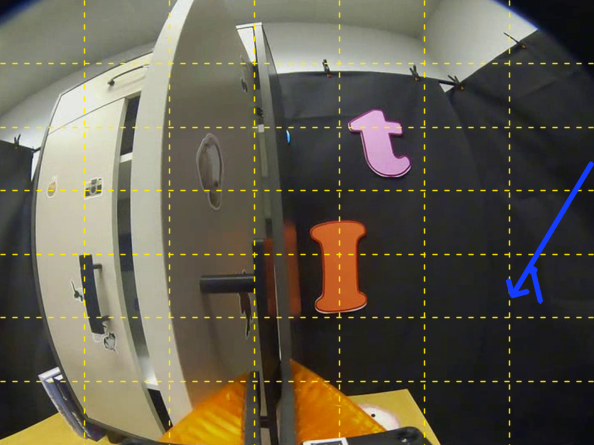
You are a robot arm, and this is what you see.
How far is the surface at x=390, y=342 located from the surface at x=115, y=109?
My estimate is 29 inches.
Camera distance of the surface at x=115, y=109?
Roughly 8 inches from the viewpoint.
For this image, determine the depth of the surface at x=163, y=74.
Somewhere near 3 inches.
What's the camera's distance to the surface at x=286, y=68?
Somewhere near 27 inches.
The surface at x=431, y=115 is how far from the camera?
Maybe 26 inches.
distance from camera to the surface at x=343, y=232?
It's 23 inches away.
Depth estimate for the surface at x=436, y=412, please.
It's roughly 21 inches from the lens.
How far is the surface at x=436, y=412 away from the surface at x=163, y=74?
Around 39 inches.
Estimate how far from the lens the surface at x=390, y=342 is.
Its depth is about 22 inches.
